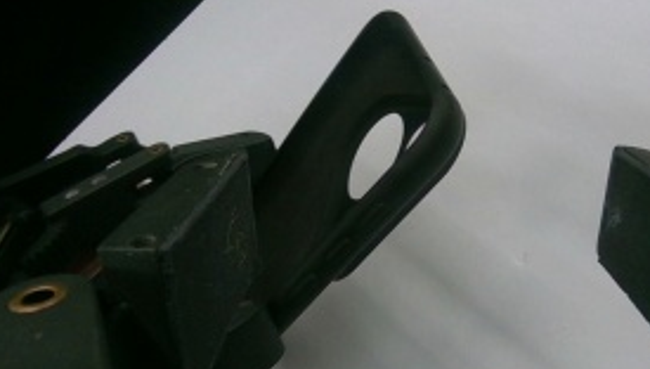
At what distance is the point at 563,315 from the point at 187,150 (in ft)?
0.526

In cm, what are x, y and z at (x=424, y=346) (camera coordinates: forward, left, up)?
(21.6, -4.3, -7.0)

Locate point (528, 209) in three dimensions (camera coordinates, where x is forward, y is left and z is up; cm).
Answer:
(22.3, -9.2, -1.1)

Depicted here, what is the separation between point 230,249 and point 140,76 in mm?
443

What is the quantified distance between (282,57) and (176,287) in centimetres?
33.6

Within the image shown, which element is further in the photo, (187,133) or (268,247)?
(187,133)

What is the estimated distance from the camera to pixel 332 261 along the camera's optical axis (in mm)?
138

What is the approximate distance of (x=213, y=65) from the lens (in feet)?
1.430

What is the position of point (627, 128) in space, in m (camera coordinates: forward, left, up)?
(0.218, -0.137, 0.025)

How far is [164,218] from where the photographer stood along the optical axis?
79 millimetres

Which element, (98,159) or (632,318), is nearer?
(632,318)

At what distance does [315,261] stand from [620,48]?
0.201 meters

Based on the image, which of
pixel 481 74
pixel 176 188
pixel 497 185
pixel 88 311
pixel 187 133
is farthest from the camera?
pixel 187 133

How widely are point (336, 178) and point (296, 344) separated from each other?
114 mm

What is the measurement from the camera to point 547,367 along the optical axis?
186 millimetres

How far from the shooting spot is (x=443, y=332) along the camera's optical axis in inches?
8.48

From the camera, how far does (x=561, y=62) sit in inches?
10.07

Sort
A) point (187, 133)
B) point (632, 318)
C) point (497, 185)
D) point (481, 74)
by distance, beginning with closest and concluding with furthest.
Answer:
point (632, 318) < point (497, 185) < point (481, 74) < point (187, 133)

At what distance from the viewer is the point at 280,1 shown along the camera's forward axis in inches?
17.22

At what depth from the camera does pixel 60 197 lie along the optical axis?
0.635ft

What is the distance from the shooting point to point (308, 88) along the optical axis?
0.354 m

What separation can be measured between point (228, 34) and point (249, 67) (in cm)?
6.5

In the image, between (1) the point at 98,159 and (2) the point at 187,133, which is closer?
(1) the point at 98,159
